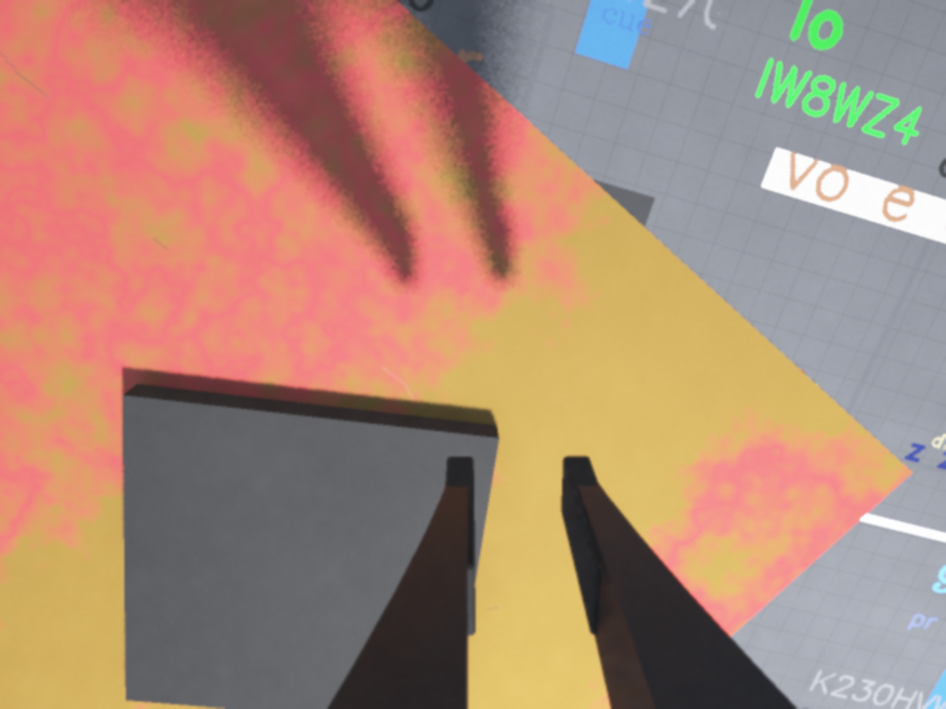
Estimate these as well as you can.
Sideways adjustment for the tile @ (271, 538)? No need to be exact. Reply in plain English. The left/right gap between the gripper fingers and the tile @ (271, 538) measures 7 cm left.
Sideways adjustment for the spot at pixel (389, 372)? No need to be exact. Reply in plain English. The left/right gap between the gripper fingers and the spot at pixel (389, 372) measures 3 cm left.
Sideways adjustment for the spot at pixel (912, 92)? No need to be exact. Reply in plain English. The left/right gap between the gripper fingers and the spot at pixel (912, 92) measures 11 cm right.
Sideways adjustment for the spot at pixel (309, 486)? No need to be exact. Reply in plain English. The left/right gap between the gripper fingers and the spot at pixel (309, 486) measures 6 cm left.
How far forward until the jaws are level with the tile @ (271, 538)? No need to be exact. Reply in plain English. Moving straight along its axis, the tool tip reaches the level of the tile @ (271, 538) after 5 cm.
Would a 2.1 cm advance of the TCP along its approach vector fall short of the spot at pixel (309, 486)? Yes
